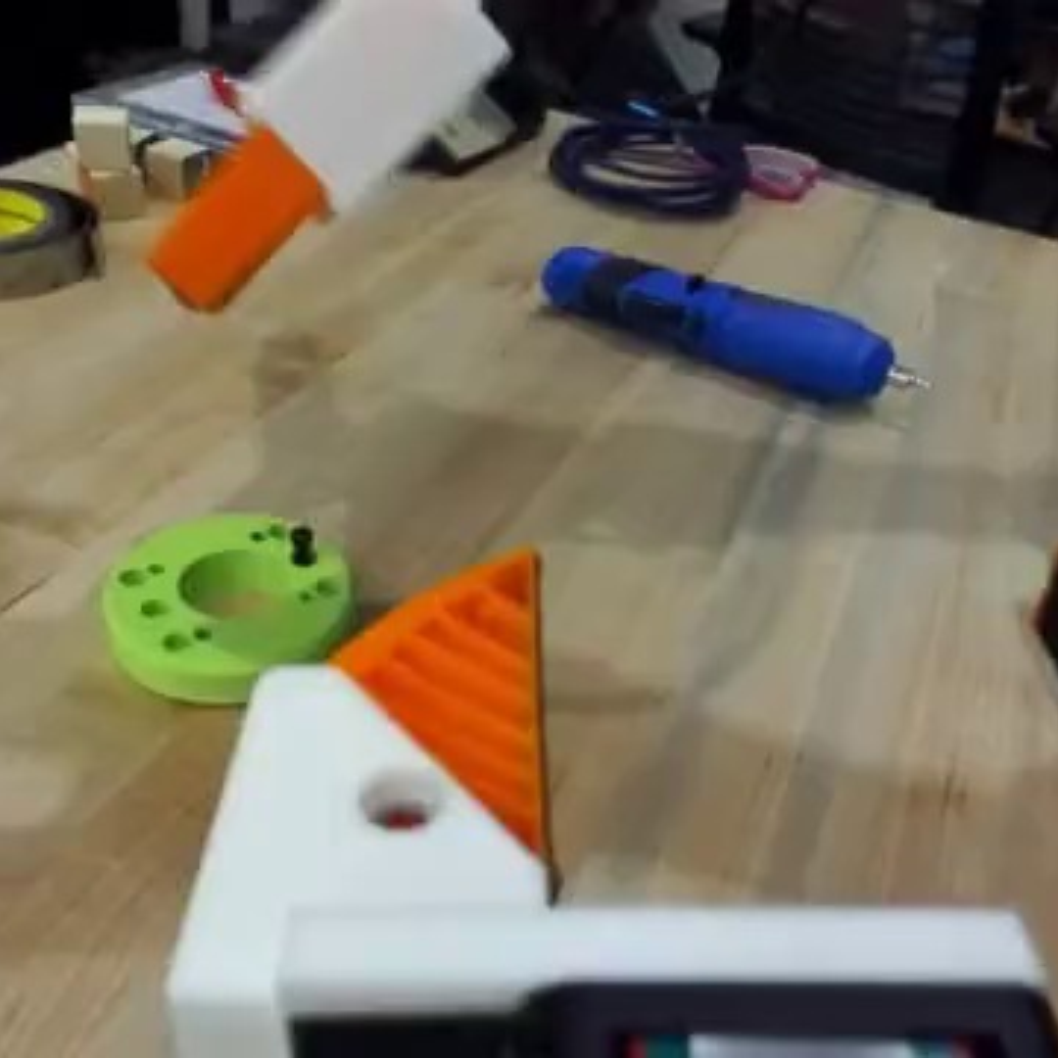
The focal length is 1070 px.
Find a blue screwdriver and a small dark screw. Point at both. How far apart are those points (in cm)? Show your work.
Blue screwdriver: at (797, 348), depth ≈ 57.5 cm
Small dark screw: at (301, 530), depth ≈ 40.3 cm
Difference across the image ≈ 24.8 cm
Depth difference = 57.5 − 40.3 = 17.2 cm
Straight-line distance = √(difference across the image² + depth difference²) = √(24.8² + 17.2²) = 30.2 cm
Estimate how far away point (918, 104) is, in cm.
156.8
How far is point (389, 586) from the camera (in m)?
0.428
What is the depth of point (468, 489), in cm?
48.6
